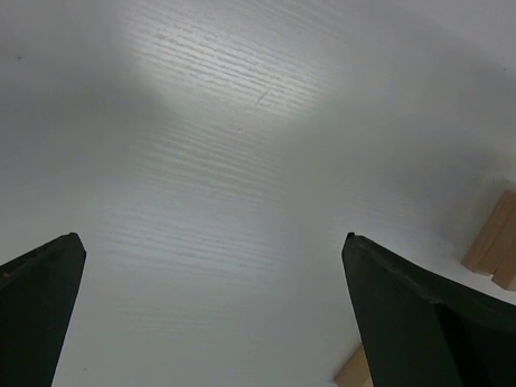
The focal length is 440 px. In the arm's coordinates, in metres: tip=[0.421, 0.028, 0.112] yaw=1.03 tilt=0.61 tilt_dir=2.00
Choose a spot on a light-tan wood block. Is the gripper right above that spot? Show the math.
Light-tan wood block: pixel (508, 200)
Going straight down, the gripper lands at: (147, 159)
Offset right in the picture ≈ 0.295 m
Offset up in the picture ≈ -0.071 m
Picture right, in the arm's axes = (cos(yaw), sin(yaw)) = (cos(1.03), sin(1.03)) = (0.515, 0.857)
Picture up, in the arm's axes = (-sin(yaw), cos(yaw)) = (-0.857, 0.515)
Move = offset right × picture right + offset up × picture up = 0.295 × (0.515, 0.857) + (-0.071) × (-0.857, 0.515) = (0.213, 0.216) m
Goal = tip + move = (0.421, 0.028) + (0.213, 0.216) = (0.634, 0.244) m
Distance to move = √(0.213² + 0.216²) = 0.303 m
Lined up (within 0.02 m)? 0.303 ≥ 0.02, so no
